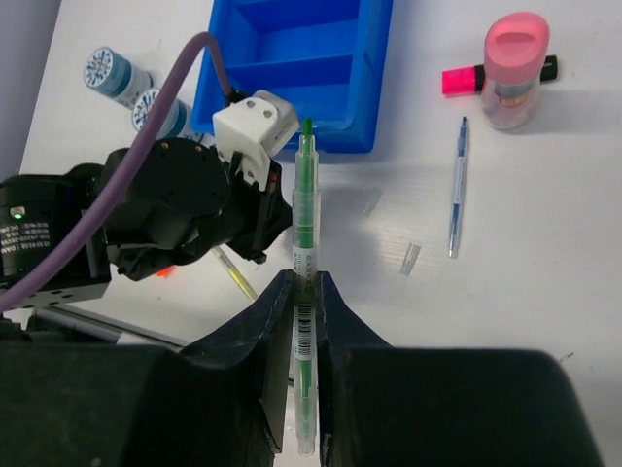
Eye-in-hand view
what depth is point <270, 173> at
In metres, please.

I'd say 0.320 m.

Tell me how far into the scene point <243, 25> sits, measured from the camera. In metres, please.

The depth is 0.481 m.

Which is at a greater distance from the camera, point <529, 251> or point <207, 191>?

Point <529, 251> is farther.

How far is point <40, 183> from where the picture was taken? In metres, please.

Estimated at 0.242 m.

